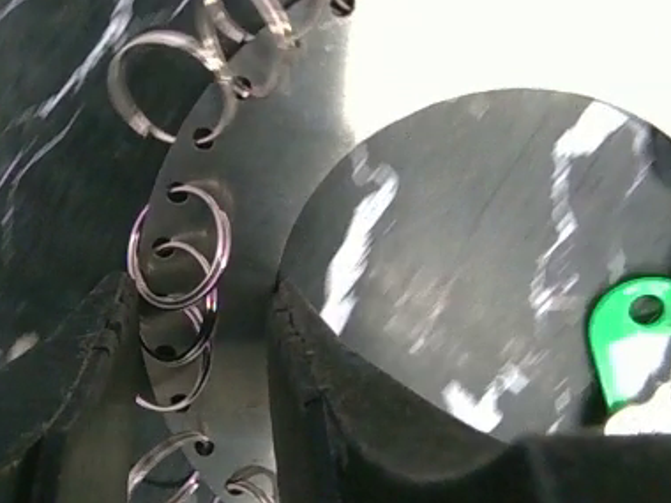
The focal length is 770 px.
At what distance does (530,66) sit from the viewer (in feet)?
0.45

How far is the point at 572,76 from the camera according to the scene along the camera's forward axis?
140mm

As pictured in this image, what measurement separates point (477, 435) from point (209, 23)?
87mm

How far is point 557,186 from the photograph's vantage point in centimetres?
15.0

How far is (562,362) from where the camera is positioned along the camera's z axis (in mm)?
162

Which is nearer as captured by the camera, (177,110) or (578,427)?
(177,110)

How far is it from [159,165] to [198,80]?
1.8 cm

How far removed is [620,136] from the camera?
0.15 metres

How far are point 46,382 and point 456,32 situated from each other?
0.293 feet

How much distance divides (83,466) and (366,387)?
3.5 cm

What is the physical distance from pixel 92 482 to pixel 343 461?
3.1 centimetres

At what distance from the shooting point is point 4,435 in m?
0.07

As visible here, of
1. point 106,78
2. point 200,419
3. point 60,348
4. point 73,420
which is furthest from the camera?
point 200,419

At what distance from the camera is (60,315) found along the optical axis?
149 mm

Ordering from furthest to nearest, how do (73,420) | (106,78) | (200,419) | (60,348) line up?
(200,419) > (106,78) > (60,348) > (73,420)

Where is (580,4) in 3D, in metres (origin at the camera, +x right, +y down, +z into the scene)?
(0.041, -0.042, 0.135)

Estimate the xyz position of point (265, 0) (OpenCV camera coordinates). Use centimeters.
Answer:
(-1.2, -4.3, 12.9)

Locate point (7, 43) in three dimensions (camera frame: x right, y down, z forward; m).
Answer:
(-0.060, -0.038, 0.131)

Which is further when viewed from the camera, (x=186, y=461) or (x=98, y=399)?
(x=186, y=461)

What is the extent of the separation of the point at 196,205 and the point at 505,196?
0.06 metres

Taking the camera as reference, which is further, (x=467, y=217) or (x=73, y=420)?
(x=467, y=217)

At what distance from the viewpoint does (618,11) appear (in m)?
0.14

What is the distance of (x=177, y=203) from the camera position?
0.14 m
